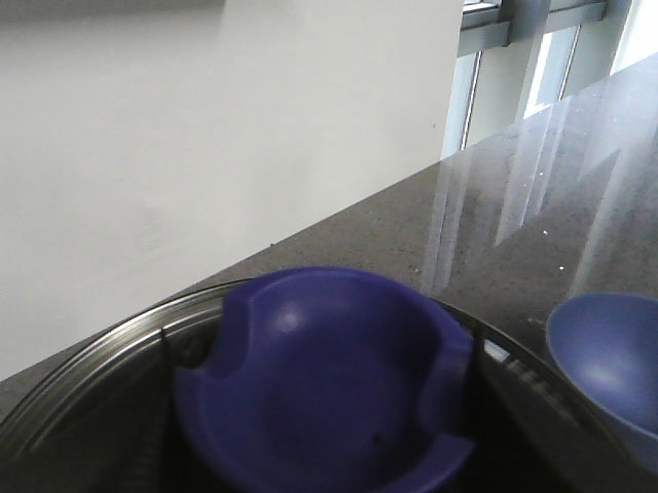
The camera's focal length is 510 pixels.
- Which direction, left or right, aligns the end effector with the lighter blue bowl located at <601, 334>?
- right
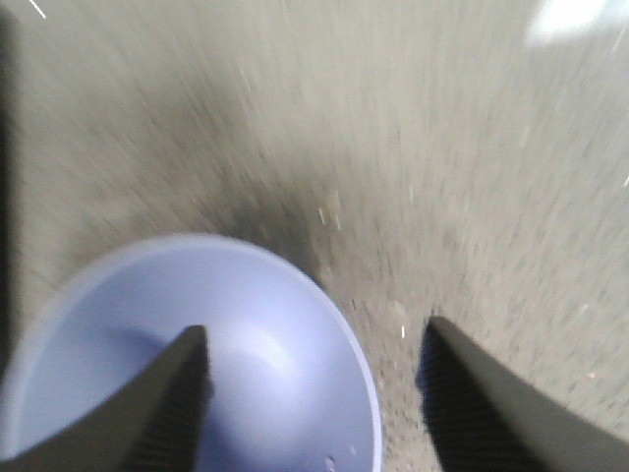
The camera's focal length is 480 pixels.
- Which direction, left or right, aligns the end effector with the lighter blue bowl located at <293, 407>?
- left
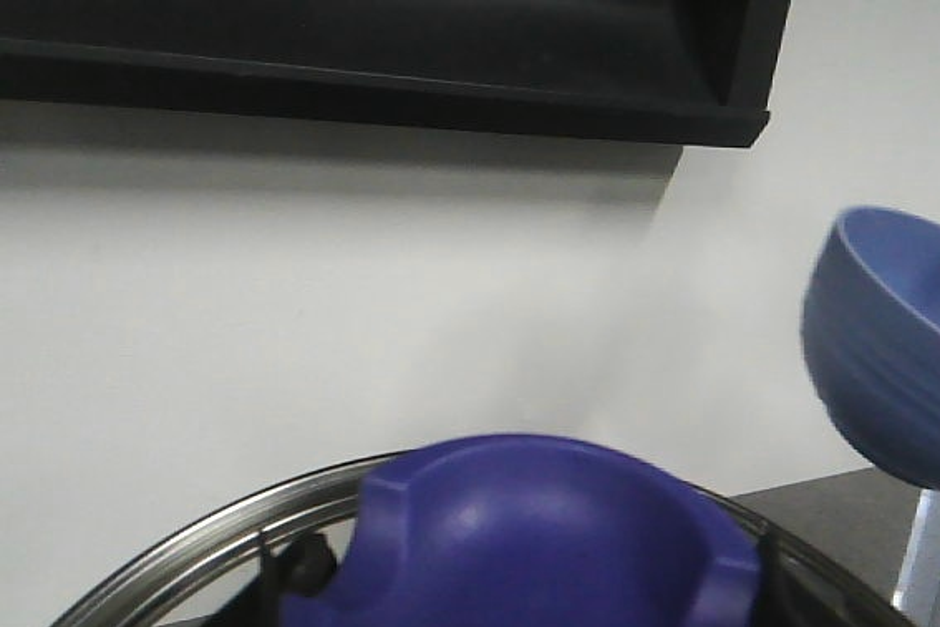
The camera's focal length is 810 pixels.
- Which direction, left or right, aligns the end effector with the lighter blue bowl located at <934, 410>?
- right
